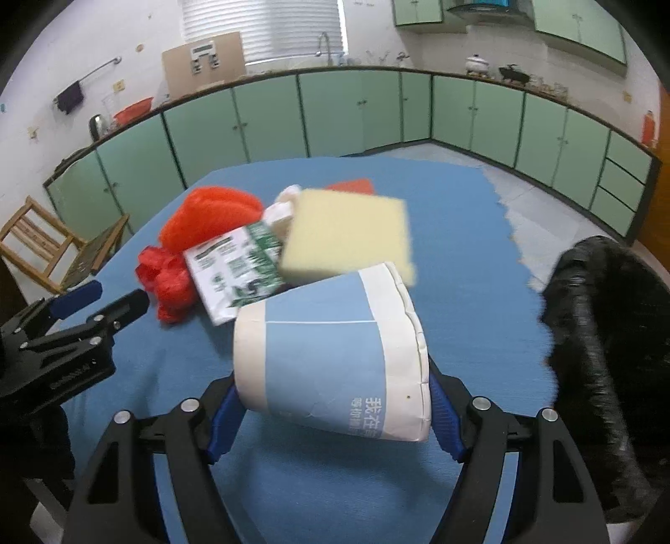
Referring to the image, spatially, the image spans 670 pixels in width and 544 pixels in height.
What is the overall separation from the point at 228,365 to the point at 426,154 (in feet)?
7.49

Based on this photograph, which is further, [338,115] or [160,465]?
[338,115]

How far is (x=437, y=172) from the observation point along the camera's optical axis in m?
0.35

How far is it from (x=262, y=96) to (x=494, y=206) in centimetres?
157.4

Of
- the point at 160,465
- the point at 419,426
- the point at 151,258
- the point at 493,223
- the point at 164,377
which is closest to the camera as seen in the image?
the point at 419,426

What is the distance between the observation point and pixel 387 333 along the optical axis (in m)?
0.09

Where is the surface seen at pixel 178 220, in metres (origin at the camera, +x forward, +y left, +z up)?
(0.170, 0.123, 0.050)

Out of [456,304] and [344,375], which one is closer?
[344,375]

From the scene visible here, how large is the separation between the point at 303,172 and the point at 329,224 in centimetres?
25.9

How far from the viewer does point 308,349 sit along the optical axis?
0.09 metres

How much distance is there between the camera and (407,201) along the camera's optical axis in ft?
0.95

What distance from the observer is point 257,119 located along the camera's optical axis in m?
1.32

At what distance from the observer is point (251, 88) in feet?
3.81

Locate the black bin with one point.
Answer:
(607,335)

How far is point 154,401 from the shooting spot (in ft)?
0.46

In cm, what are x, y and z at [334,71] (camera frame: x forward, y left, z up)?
(132.3, 0.8, 146.3)

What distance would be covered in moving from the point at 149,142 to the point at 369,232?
156.7 cm

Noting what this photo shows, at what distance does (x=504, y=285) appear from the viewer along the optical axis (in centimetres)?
18.2
